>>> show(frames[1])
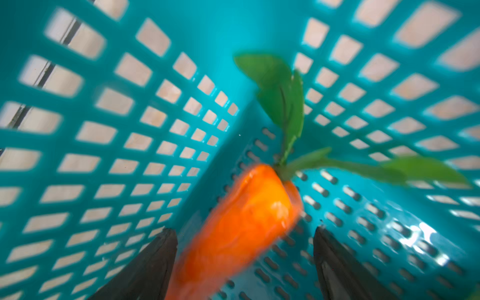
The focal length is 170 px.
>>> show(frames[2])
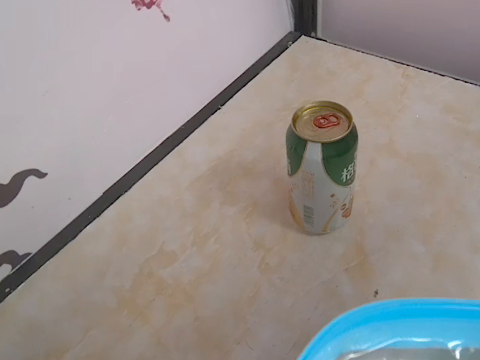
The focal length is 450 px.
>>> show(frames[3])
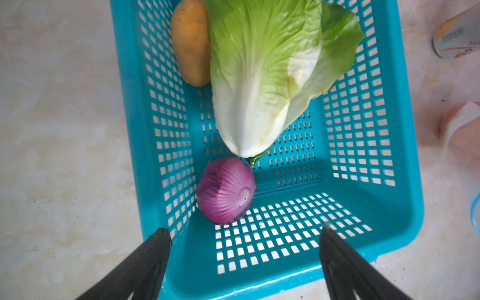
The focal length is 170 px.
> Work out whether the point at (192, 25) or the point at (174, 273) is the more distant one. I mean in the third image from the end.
point at (174, 273)
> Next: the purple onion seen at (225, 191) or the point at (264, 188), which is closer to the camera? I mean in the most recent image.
purple onion seen at (225, 191)
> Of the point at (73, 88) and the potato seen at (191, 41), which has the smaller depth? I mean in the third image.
potato seen at (191, 41)
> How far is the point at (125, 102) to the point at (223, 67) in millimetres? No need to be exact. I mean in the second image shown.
178
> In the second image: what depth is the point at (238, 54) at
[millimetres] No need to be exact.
694
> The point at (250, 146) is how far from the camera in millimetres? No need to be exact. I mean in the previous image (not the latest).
560
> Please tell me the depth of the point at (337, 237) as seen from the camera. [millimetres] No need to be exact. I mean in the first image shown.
142
